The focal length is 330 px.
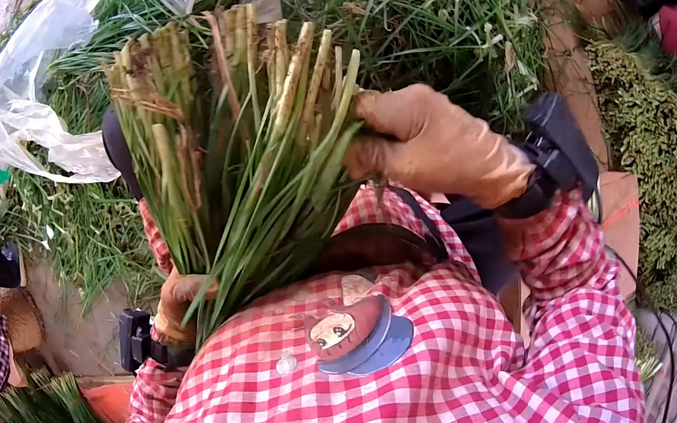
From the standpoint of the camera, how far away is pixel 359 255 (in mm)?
310

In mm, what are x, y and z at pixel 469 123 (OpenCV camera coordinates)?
(85, -56, 194)

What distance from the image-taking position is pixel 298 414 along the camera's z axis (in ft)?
0.499

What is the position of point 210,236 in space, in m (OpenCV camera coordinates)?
(-0.098, 0.019, 0.241)

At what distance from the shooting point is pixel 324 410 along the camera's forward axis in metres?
0.153

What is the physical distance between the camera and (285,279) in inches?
10.76

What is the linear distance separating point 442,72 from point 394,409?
51.1cm

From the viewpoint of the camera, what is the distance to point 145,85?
19.2 cm

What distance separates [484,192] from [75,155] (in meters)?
0.603

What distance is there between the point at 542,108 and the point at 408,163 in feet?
0.338

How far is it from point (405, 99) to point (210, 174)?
147 mm

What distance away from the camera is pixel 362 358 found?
0.184 metres

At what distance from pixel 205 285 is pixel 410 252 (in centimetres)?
19.5

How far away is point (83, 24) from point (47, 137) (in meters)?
0.239

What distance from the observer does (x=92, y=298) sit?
2.453ft

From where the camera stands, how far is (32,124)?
39.8 cm

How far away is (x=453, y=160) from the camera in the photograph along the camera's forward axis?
188 millimetres

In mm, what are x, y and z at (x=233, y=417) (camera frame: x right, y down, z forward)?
(-59, 124, 162)
